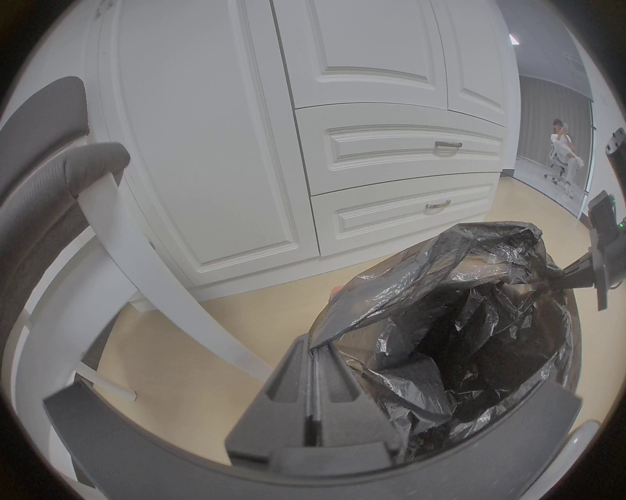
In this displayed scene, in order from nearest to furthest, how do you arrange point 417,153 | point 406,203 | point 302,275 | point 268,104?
point 268,104, point 417,153, point 406,203, point 302,275

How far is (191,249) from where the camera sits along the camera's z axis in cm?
38.3

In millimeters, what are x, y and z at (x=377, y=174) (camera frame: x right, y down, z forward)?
(154, -178, 363)

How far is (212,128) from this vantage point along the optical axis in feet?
0.801

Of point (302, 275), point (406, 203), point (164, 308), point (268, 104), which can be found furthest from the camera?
point (302, 275)

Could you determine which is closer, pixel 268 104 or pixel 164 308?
pixel 164 308

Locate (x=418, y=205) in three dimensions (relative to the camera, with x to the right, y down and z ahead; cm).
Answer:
(31.1, -13.1, 43.8)

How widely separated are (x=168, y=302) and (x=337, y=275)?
0.467 m

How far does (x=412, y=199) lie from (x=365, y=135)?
234mm

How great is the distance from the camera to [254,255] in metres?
0.437

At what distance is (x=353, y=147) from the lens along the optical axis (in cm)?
31.7

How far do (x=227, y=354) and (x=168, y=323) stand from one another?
53.9 centimetres

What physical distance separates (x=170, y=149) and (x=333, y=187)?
35.5 cm

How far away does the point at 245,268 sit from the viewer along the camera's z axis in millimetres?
453

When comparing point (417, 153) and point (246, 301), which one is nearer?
point (417, 153)

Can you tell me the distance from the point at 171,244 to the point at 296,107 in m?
0.432

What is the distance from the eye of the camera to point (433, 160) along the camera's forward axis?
0.359 meters

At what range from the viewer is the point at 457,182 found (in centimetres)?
41.1

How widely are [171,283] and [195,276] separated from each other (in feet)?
1.373

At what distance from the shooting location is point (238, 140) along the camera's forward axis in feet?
0.887

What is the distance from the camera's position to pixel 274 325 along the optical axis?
0.423 meters

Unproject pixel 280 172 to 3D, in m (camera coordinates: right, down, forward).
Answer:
(-0.065, -0.159, 0.324)

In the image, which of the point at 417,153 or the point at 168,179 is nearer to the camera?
the point at 168,179
